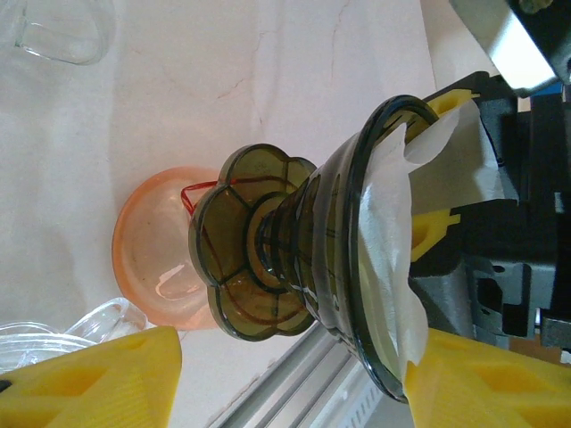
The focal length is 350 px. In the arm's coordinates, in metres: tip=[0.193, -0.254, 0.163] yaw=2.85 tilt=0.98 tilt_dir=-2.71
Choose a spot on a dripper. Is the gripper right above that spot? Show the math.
Dripper: at (294, 259)
Where the gripper would land: (92, 302)
Offset right in the image ~ 0.026 m
Offset up in the image ~ 0.022 m
Image right, in the arm's axes = (cos(yaw), sin(yaw)) = (cos(2.85), sin(2.85)) = (-0.958, 0.287)
Image up, in the arm's axes = (-sin(yaw), cos(yaw)) = (-0.287, -0.958)
Move = offset right * image right + offset up * image up = 0.026 * (-0.958, 0.287) + 0.022 * (-0.287, -0.958) = (-0.031, -0.014) m
Target = tip + move = (0.193, -0.254) + (-0.031, -0.014) = (0.162, -0.268) m
Distance to move = sqrt((-0.031)**2 + (-0.014)**2) = 0.034 m
Lined up (within 0.02 m)? 0.034 >= 0.02, so no
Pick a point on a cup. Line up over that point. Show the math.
Cup: at (147, 259)
Where the gripper would land: (92, 302)
Offset right in the image ~ 0.029 m
Offset up in the image ~ 0.024 m
Image right, in the arm's axes = (cos(yaw), sin(yaw)) = (cos(2.85), sin(2.85)) = (-0.958, 0.287)
Image up, in the arm's axes = (-sin(yaw), cos(yaw)) = (-0.287, -0.958)
Move = offset right * image right + offset up * image up = 0.029 * (-0.958, 0.287) + 0.024 * (-0.287, -0.958) = (-0.035, -0.015) m
Target = tip + move = (0.193, -0.254) + (-0.035, -0.015) = (0.158, -0.269) m
Distance to move = sqrt((-0.035)**2 + (-0.015)**2) = 0.038 m
Lined up already (within 0.02 m)? 0.038 >= 0.02, so no
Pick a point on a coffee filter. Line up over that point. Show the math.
Coffee filter: at (384, 267)
Where the gripper would land: (92, 302)
Offset right in the image ~ 0.010 m
Offset up in the image ~ 0.020 m
Image right, in the arm's axes = (cos(yaw), sin(yaw)) = (cos(2.85), sin(2.85)) = (-0.958, 0.287)
Image up, in the arm's axes = (-sin(yaw), cos(yaw)) = (-0.287, -0.958)
Move = offset right * image right + offset up * image up = 0.010 * (-0.958, 0.287) + 0.020 * (-0.287, -0.958) = (-0.015, -0.016) m
Target = tip + move = (0.193, -0.254) + (-0.015, -0.016) = (0.178, -0.270) m
Distance to move = sqrt((-0.015)**2 + (-0.016)**2) = 0.022 m
Lined up already (within 0.02 m)? 0.022 >= 0.02, so no
